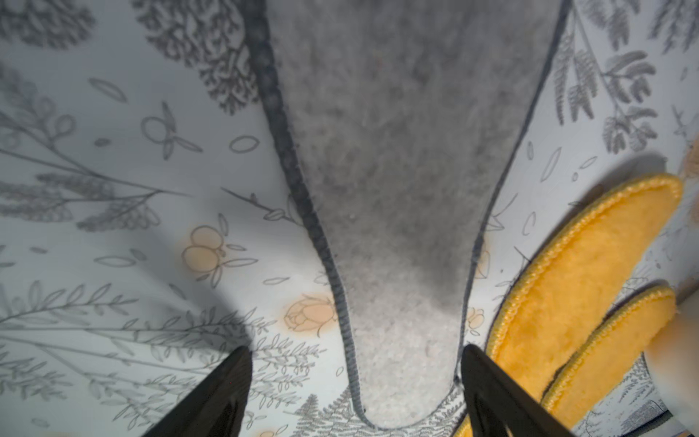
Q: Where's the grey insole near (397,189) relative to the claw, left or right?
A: Right
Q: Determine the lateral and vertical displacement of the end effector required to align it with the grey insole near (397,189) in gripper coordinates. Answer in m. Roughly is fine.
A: Right: 0.01 meters; up: 0.06 meters
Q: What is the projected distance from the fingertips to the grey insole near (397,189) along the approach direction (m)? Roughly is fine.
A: 0.01 meters
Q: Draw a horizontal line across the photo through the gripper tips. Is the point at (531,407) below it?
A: Yes
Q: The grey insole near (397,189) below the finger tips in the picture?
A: No
